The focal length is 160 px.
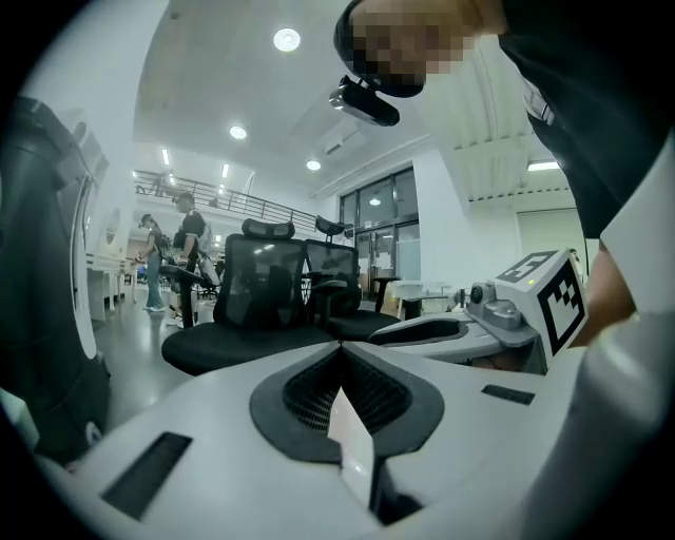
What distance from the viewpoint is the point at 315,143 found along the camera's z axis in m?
4.49

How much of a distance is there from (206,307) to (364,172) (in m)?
6.00

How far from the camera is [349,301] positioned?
4.300 feet

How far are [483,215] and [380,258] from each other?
3.15m

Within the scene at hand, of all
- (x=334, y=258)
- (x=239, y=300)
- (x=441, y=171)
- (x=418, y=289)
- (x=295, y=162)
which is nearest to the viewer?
(x=239, y=300)

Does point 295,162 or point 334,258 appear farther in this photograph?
point 295,162

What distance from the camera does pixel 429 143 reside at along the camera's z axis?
3494 millimetres

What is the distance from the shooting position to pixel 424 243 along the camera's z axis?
376.9cm

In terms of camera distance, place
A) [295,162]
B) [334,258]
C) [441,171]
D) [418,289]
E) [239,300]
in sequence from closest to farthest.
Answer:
[239,300]
[334,258]
[418,289]
[441,171]
[295,162]

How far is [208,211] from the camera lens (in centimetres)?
381.0

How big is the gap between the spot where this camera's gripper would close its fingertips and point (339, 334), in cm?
71.8

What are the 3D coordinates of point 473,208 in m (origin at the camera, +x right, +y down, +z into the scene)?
(3.141, -1.408, 2.924)

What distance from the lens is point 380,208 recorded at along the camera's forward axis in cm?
523.1

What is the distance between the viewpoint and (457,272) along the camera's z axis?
320.9 centimetres

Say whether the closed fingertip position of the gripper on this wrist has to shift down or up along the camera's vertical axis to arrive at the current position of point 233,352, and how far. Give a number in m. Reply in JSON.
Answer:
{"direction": "down", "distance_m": 0.175}

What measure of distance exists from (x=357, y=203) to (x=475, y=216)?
4.09m

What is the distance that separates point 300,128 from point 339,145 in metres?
1.40

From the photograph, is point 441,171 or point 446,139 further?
point 441,171

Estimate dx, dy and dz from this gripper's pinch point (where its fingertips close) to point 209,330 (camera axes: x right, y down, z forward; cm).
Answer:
(-47.6, 17.3, 35.6)

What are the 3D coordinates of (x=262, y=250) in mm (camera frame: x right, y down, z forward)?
(-475, -114, 939)

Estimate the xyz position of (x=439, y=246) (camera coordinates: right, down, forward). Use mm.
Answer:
(2484, -550, 3512)

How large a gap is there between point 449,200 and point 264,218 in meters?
5.92

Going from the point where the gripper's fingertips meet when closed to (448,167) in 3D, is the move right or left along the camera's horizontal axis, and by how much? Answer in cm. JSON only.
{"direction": "right", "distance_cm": 157.1}

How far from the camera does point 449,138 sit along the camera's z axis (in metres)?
1.37

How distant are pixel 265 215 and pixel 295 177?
2.14 metres

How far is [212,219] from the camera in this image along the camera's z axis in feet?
13.15

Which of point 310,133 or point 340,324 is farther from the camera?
point 310,133
